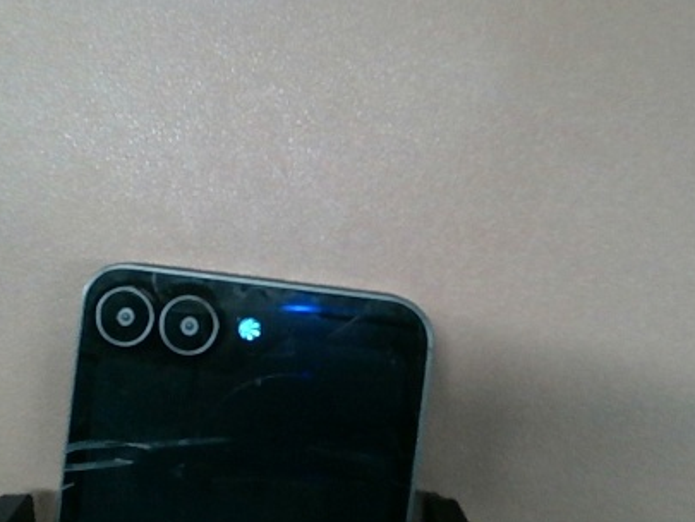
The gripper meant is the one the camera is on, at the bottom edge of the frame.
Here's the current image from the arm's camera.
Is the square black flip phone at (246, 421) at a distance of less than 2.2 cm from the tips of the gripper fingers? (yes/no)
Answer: no
